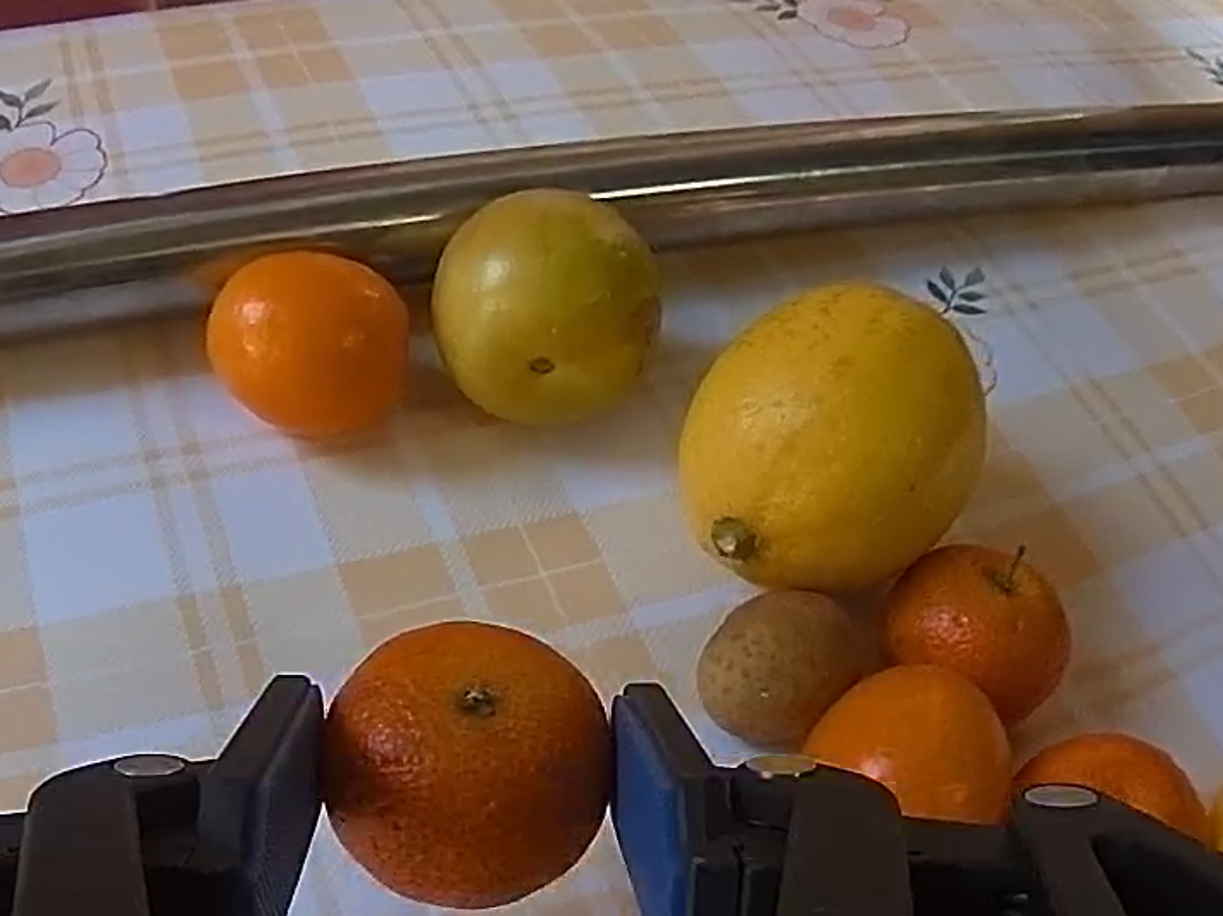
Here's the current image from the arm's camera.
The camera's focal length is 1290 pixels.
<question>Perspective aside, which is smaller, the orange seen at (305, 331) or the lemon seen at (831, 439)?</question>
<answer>orange</answer>
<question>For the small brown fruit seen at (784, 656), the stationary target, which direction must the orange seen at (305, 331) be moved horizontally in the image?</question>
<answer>right</answer>
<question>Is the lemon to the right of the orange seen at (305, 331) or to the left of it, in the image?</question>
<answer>right</answer>
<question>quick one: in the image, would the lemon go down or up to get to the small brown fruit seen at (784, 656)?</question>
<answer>down</answer>
